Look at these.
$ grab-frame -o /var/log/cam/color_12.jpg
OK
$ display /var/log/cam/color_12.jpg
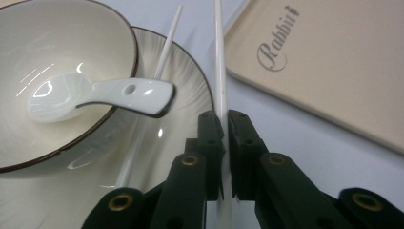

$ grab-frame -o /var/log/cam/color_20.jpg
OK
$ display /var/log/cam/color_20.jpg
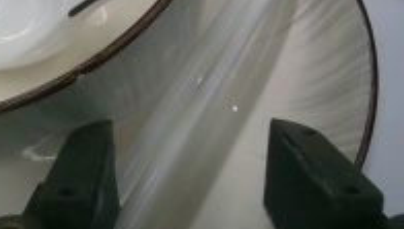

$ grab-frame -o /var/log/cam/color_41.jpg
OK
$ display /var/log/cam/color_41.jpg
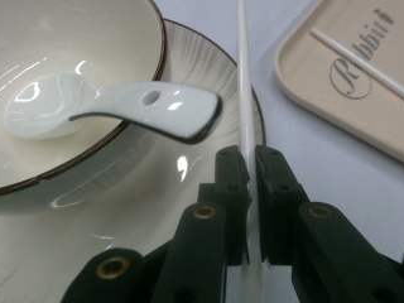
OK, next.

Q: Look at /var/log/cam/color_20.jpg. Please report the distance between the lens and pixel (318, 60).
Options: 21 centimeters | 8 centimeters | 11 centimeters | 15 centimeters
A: 15 centimeters
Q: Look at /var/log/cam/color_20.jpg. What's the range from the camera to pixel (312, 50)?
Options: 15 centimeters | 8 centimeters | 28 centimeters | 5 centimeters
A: 15 centimeters
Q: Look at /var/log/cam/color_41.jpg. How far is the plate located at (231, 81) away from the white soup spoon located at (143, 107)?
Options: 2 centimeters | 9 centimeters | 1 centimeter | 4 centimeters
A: 9 centimeters
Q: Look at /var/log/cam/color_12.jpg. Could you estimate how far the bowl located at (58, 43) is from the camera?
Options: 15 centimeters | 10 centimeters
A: 15 centimeters
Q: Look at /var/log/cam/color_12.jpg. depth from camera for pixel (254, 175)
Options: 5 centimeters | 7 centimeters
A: 7 centimeters
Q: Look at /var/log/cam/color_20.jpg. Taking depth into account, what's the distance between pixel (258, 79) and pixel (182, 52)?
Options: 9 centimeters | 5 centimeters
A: 5 centimeters
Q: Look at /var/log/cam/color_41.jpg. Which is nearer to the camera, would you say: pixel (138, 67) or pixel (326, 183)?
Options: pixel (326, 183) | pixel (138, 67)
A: pixel (138, 67)
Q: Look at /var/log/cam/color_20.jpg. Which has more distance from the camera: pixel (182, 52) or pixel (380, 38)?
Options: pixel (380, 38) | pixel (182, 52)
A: pixel (380, 38)
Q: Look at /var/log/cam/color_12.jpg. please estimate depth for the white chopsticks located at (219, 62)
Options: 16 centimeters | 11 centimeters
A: 16 centimeters
